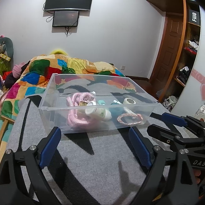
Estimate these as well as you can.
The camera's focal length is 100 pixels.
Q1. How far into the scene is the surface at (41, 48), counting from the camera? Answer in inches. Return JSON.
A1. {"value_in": 47.0}

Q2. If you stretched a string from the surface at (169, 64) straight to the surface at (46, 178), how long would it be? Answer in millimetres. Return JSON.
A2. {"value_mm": 2397}

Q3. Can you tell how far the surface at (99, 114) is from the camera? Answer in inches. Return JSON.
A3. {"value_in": 6.9}

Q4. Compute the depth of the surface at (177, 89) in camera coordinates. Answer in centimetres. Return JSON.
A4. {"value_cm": 131.4}

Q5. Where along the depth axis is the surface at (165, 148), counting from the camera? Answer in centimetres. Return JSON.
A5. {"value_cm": 18.9}

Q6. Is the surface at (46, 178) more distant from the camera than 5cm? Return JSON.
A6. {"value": true}

